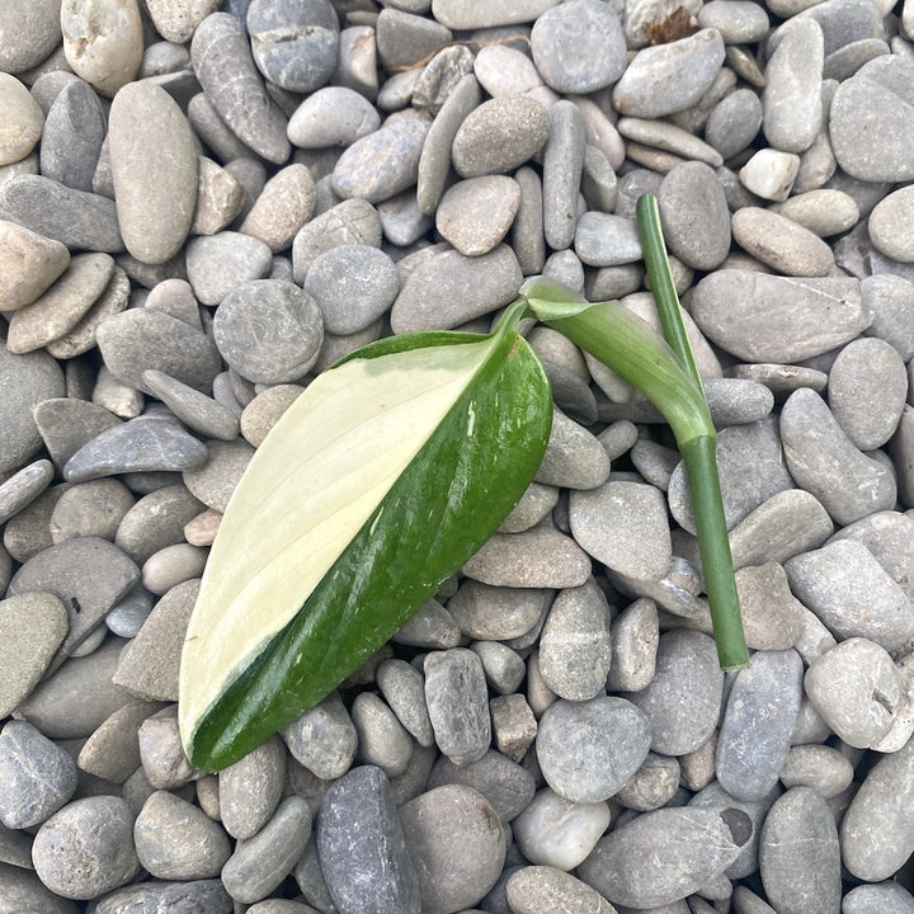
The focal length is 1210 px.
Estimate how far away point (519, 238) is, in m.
0.31
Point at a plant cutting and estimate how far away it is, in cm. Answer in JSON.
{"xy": [408, 502], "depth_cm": 25.9}
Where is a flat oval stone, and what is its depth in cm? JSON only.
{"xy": [152, 172], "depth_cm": 30.6}
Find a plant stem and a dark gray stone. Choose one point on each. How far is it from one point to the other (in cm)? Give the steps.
Plant stem: at (697, 453), depth ≈ 27.3 cm
Dark gray stone: at (667, 853), depth ≈ 27.0 cm
Gap in the image plane ≈ 9.0 cm
Depth gap = 27.3 − 27.0 = 0.3 cm
Straight-line distance = √(gap in the image plane² + depth gap²) = √(9.0² + 0.3²) = 9.0 cm
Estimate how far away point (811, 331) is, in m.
0.31
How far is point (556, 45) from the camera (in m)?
0.32
